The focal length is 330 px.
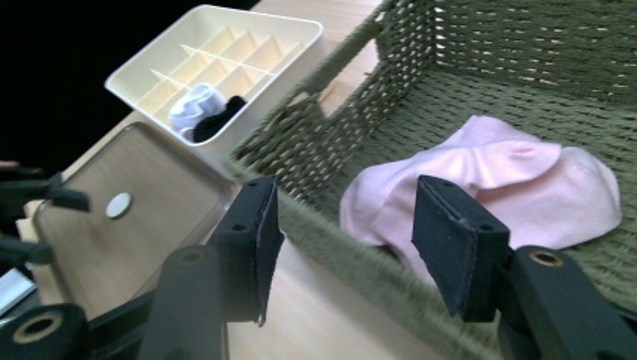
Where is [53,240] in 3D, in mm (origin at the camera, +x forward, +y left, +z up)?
(422, 345, -81)

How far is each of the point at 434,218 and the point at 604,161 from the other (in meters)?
0.24

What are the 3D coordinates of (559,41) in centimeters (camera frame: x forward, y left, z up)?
(26.8, -20.0, 11.4)

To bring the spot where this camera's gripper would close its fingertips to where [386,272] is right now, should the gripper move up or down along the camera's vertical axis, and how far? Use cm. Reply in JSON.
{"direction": "down", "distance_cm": 3.5}

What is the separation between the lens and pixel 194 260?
0.230ft

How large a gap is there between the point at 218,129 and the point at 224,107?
3.0 cm

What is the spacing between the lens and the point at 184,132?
34.7cm

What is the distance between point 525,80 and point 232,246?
34.2 centimetres

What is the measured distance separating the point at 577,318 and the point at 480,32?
1.057 feet

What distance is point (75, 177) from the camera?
49.1cm

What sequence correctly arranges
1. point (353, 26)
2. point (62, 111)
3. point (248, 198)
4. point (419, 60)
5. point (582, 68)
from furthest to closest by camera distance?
point (62, 111)
point (353, 26)
point (419, 60)
point (582, 68)
point (248, 198)

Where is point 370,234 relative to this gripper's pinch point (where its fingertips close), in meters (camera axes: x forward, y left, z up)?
(0.149, -0.033, -0.038)

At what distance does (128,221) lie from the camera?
394mm

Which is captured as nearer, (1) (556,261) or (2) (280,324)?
(1) (556,261)

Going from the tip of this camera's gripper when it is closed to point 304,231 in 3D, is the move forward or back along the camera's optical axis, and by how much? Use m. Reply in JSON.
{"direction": "forward", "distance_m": 0.101}

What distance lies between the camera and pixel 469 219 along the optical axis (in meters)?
0.08

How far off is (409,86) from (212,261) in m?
0.32

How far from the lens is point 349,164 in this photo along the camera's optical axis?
0.32 meters

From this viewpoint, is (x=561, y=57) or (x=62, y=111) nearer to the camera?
(x=561, y=57)

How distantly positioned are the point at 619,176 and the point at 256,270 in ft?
0.94

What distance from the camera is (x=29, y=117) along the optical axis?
3.121ft

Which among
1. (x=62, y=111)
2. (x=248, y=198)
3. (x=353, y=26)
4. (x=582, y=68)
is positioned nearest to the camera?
(x=248, y=198)

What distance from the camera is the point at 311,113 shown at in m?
0.26

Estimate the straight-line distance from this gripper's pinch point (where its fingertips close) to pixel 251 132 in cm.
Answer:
12.8

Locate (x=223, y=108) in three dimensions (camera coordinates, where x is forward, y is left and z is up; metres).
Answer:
(0.358, 0.104, 0.077)

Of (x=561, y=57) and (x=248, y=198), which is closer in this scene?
(x=248, y=198)

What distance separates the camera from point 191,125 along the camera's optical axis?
1.157 ft
